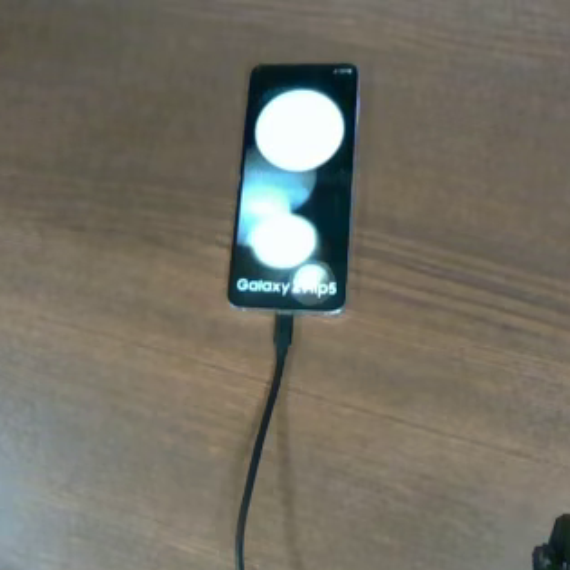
[INFO] the phone seen at column 295, row 189 width, estimated: 7.0 cm
[INFO] the phone seen at column 295, row 189 camera depth: 36.4 cm
